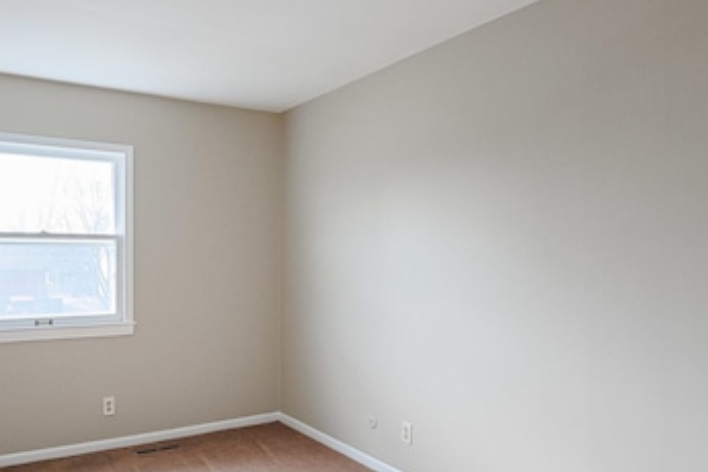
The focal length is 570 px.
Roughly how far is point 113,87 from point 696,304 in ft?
12.0

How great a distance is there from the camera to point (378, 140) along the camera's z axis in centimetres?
390

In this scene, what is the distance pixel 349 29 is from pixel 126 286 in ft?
7.84

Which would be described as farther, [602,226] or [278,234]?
[278,234]

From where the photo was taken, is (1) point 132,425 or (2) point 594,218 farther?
(1) point 132,425

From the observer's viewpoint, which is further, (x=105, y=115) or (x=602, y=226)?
(x=105, y=115)

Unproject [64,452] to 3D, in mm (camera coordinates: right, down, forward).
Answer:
(-2028, 1514, 3711)

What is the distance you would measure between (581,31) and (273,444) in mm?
3263

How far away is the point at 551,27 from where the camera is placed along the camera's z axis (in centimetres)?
292

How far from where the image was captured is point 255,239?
15.4ft

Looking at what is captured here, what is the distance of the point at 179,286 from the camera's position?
4.31 meters

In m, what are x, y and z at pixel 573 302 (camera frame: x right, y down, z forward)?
(0.97, 0.31, 2.79)

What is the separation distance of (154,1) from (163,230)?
6.44 ft

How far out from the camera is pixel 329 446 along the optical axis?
4.21m

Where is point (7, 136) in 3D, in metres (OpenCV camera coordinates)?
(-2.32, -0.67, 3.56)

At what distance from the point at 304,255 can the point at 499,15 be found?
223 cm

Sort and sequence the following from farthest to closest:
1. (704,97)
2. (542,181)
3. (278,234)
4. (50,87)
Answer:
(278,234) > (50,87) > (542,181) > (704,97)

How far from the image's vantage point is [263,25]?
306 cm

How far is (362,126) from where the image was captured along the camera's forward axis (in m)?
4.04

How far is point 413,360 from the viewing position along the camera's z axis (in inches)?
141

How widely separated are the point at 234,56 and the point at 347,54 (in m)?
0.69

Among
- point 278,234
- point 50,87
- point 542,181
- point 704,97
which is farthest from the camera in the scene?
point 278,234

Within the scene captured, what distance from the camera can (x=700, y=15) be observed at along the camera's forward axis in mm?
2419
